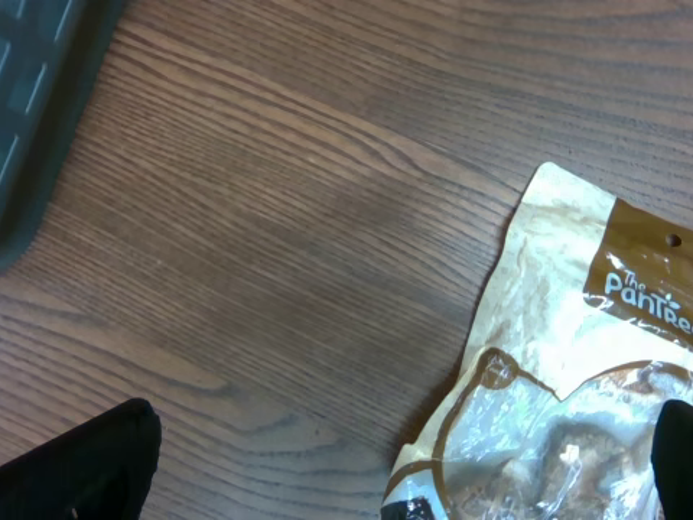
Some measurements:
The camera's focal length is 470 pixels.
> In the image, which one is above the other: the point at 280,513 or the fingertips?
The fingertips.
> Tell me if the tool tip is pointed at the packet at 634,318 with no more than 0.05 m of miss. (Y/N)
N.
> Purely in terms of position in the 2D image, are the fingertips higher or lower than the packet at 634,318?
Lower.
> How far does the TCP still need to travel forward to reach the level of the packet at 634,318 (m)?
Around 0.114 m.
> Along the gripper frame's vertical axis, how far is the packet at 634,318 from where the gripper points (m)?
0.048 m down.
